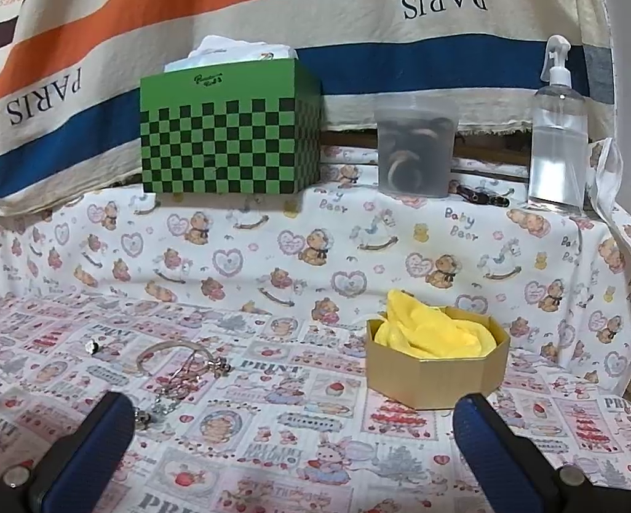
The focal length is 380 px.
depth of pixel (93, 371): 0.27m
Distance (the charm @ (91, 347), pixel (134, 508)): 0.20m
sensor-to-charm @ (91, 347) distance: 0.31m
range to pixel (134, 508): 0.15m
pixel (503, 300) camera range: 0.35m
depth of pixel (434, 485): 0.18m
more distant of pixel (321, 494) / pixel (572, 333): pixel (572, 333)
